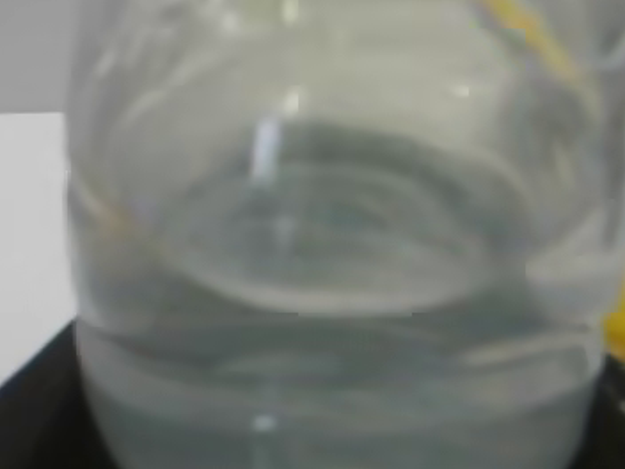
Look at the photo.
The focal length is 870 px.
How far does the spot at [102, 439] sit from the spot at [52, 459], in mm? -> 15 mm
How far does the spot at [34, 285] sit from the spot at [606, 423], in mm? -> 266 mm
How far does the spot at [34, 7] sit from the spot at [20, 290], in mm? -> 127 mm
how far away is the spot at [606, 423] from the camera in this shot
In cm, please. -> 9.1 cm
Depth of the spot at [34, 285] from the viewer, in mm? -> 323 mm
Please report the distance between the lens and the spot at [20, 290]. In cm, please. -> 32.1 cm
